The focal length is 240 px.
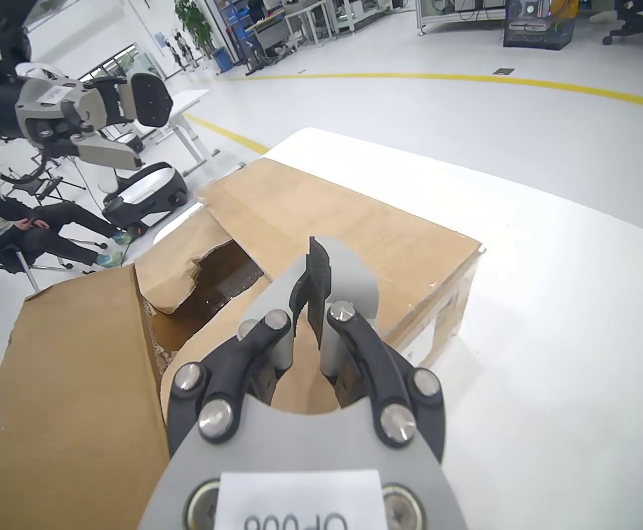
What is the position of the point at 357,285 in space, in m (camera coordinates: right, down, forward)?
(0.019, 0.011, 0.099)

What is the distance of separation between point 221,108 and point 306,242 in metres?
4.382

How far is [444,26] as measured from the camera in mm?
2619

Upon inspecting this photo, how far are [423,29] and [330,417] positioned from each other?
419.0 cm

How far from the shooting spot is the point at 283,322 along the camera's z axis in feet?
0.277

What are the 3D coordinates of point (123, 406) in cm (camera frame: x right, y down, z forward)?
(-13.7, 10.8, 16.9)

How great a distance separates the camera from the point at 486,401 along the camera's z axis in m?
0.224

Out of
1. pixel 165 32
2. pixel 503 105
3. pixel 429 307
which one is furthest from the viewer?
pixel 165 32

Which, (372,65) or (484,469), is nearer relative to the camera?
(484,469)

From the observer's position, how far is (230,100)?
3.753m

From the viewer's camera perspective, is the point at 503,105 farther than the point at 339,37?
No

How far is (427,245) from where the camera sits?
0.164 meters

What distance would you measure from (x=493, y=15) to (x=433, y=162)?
309.0 centimetres

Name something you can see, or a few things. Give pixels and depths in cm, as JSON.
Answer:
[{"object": "potted plant", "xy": [194, 26], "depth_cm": 470.2}]

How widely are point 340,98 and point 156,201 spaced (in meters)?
1.934

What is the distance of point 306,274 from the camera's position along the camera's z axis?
0.115 meters

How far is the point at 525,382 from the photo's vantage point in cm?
22.0

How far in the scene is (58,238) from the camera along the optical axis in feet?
5.276
